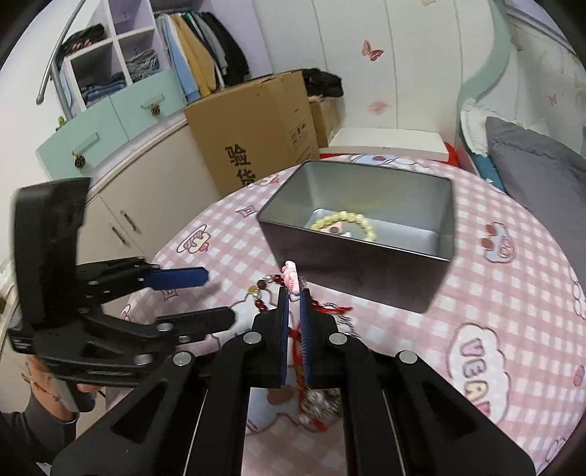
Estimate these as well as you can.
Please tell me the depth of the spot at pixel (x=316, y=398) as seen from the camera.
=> 0.119m
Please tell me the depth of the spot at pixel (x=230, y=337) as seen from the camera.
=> 0.173m
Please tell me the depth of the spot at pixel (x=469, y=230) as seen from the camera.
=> 0.187m
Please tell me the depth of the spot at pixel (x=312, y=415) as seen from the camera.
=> 0.113m
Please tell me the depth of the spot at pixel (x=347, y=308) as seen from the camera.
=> 0.171m
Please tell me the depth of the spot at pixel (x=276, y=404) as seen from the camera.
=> 0.128m
